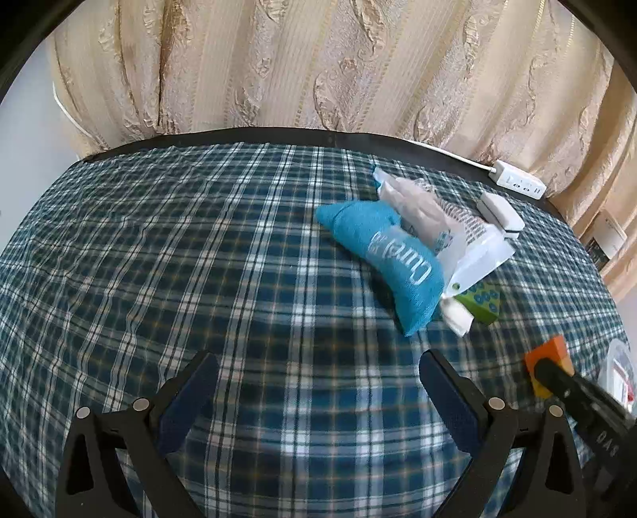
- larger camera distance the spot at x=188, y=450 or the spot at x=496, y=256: The spot at x=496, y=256.
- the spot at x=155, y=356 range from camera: 122 mm.
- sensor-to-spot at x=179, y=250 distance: 174 mm.
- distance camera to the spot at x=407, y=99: 294 mm.
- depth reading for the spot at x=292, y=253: 185 mm.
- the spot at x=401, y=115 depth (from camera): 321 mm.
